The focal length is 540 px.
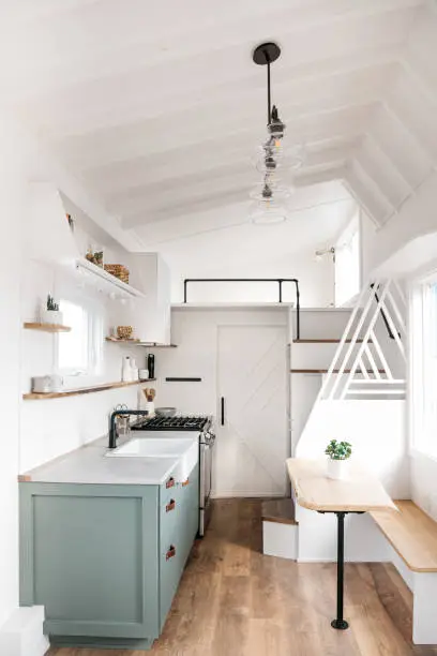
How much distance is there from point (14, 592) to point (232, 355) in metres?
3.79

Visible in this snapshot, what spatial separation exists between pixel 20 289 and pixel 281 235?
15.7 feet

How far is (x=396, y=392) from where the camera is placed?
169 inches

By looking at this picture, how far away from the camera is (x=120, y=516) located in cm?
273

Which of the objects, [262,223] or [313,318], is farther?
[313,318]

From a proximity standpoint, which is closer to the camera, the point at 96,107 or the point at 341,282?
the point at 96,107

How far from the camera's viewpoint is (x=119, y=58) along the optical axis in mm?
2408

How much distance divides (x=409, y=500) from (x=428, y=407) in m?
0.73

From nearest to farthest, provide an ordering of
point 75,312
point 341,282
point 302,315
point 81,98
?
point 81,98, point 75,312, point 302,315, point 341,282

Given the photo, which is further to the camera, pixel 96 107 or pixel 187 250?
pixel 187 250

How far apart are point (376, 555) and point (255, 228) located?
4085mm

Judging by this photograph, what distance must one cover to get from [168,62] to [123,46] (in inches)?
10.8

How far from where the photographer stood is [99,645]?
2.78 m

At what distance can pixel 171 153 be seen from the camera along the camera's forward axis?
353 cm

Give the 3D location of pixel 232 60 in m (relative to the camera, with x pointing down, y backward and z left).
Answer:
(-1.29, -2.63, -0.07)

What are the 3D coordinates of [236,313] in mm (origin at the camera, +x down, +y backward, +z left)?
(-162, -6090, -198)

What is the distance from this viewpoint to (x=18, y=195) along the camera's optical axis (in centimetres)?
272

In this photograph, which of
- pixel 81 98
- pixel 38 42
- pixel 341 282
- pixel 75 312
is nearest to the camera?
pixel 38 42

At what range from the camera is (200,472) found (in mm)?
4484

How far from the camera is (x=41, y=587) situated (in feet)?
8.94

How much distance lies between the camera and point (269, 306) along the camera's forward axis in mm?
5848

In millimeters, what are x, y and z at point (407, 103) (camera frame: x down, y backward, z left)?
(-1284, -3111, -1082)

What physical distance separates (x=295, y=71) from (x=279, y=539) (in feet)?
10.6
